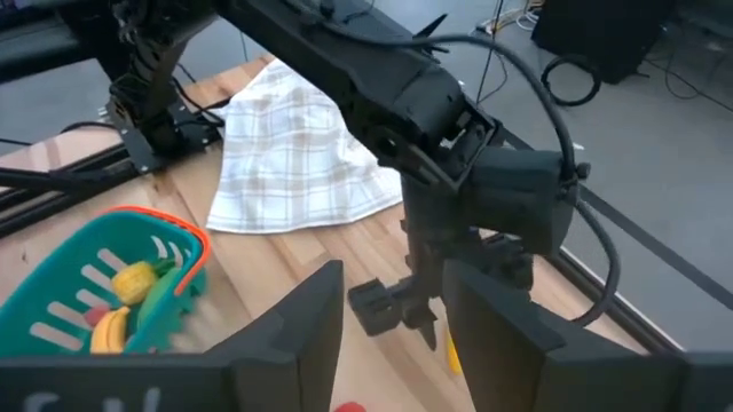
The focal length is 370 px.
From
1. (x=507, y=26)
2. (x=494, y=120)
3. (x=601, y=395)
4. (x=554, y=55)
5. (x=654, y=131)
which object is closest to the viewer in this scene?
(x=601, y=395)

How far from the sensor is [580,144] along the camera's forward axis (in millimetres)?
1833

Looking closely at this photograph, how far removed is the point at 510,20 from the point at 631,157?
1.30m

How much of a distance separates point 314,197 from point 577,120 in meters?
1.86

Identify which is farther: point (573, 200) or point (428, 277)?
point (428, 277)

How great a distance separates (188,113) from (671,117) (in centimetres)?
235.9

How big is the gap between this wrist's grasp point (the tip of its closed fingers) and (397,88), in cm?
18.4

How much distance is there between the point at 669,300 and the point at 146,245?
5.612 feet

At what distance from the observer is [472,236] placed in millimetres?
295

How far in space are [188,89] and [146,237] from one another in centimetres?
38.5

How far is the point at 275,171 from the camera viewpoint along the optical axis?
0.61 meters

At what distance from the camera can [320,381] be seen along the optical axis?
72 millimetres

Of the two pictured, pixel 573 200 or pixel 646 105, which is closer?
pixel 573 200

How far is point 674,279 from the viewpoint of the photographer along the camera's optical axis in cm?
142.0

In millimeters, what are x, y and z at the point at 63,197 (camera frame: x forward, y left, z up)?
(583, 476, 18)

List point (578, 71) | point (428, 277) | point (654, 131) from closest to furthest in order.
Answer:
point (428, 277)
point (654, 131)
point (578, 71)

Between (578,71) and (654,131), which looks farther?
(578,71)

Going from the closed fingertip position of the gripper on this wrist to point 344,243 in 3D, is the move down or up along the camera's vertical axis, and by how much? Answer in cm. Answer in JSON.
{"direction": "down", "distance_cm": 3.4}

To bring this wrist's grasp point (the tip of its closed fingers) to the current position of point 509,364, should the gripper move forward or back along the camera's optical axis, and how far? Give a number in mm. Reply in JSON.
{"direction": "back", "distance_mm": 41}

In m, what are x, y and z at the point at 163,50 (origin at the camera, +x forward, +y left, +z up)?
(0.406, 0.221, 0.174)

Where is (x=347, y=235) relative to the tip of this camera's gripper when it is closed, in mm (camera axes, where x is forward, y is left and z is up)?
(459, 34, -22)

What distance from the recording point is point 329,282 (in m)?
0.09

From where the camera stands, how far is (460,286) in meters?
0.09

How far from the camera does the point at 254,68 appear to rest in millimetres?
796

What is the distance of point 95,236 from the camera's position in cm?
46.4

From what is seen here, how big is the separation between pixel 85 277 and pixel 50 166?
30.0cm

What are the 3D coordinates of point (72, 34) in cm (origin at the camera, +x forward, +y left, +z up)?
(75.2, 59.5, 35.6)
